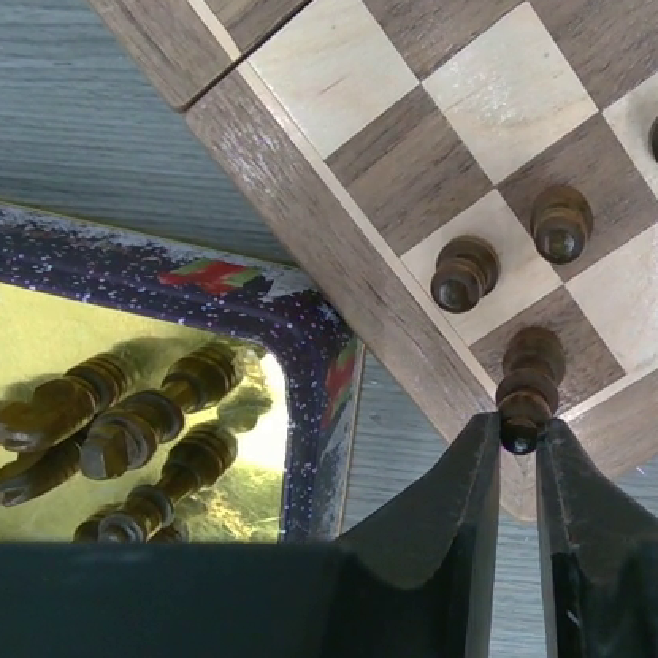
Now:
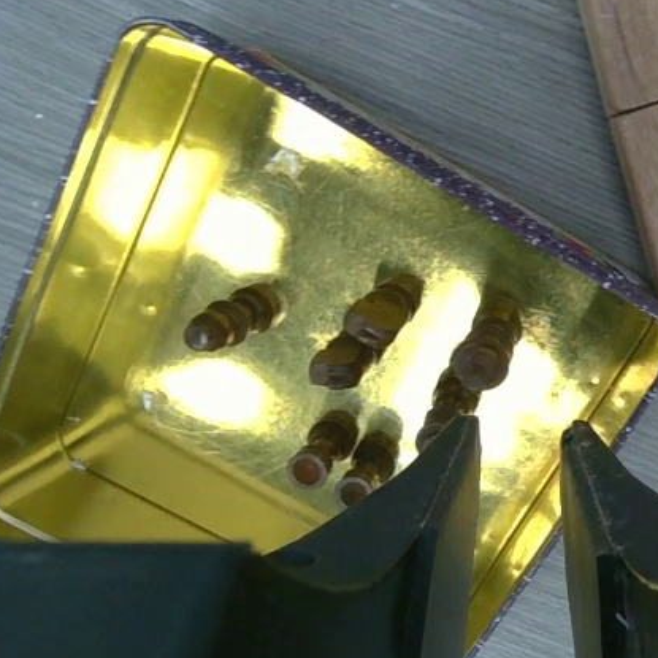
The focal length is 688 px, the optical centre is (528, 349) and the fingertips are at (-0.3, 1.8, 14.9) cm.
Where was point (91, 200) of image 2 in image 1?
out of view
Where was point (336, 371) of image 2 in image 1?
[10, 485]
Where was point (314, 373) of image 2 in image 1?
out of view
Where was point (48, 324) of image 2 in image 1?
out of view
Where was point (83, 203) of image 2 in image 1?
out of view
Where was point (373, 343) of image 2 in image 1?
[26, 447]
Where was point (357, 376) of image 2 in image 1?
[49, 481]
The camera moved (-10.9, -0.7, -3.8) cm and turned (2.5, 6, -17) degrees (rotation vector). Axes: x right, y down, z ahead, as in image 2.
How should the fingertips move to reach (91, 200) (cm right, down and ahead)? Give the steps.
Same point in image 1: out of view, so can't triangulate
Depth by eye ≈ 19.6 cm
Right of the camera ≈ -12.6 cm
Down from the camera ≈ -4.3 cm
Offset = (right, down, depth) − fingertips = (-12.6, -4.3, 19.6) − (-0.3, 1.8, 14.9) = (-12.3, -6.1, 4.7) cm
Between the fingers? no
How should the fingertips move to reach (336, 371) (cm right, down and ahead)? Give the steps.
Same point in image 1: (10, 485)
Lens distortion: small
Corrected for the turn = (10, 485) rotated by (-2.5, -6, 17) degrees = (-140, 345)
Disparity in x = -140 − 336 = -476 px
Pixels from centre = -140 − 528 = -668 px
Depth = (focal length × move right − pixels from centre × move ahead) ÷ disparity = (688 × (-10.9) − (-668) × (-3.8)) ÷ (-476) = (-7499.2 − 2538.4) ÷ (-476) = -10037.6 ÷ (-476) = 21.1 cm
Right of the camera = (x − centre x) × depth ÷ focal length = (336 − 528) × 21.1 ÷ 688 = -5.9 cm
Down from the camera = (y − centre y) × depth ÷ focal length = (371 − 349) × 21.1 ÷ 688 = 0.7 cm
Offset = (right, down, depth) − fingertips = (-5.9, 0.7, 21.1) − (-0.3, 1.8, 14.9) = (-5.6, -1.1, 6.2) cm
Between the fingers? no
